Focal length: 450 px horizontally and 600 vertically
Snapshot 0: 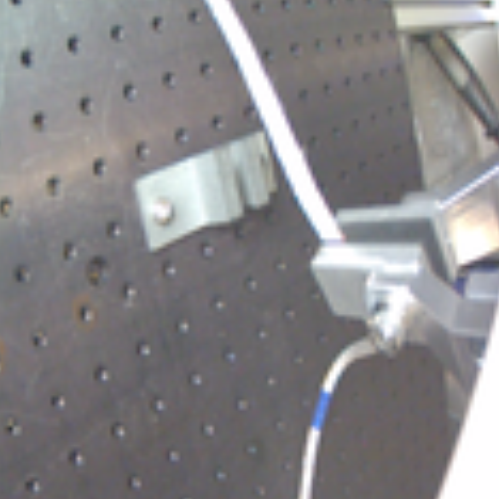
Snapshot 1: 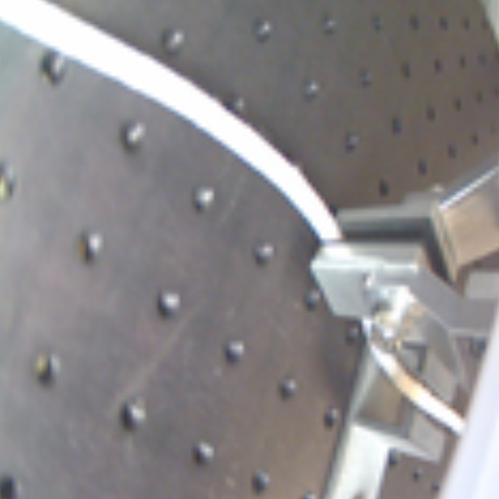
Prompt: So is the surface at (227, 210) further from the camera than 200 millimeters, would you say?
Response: No

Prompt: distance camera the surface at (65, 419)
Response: Approximately 100 millimeters

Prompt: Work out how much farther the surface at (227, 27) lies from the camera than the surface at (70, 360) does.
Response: Approximately 31 millimeters

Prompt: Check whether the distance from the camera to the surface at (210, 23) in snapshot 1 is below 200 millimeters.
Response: Yes

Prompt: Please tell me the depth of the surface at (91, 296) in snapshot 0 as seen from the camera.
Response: Approximately 214 millimeters

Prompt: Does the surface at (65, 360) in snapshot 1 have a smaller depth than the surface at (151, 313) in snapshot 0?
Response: Yes

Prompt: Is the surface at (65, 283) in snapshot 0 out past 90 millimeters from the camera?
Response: Yes

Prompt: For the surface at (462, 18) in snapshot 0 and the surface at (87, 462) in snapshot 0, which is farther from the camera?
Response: The surface at (462, 18) in snapshot 0

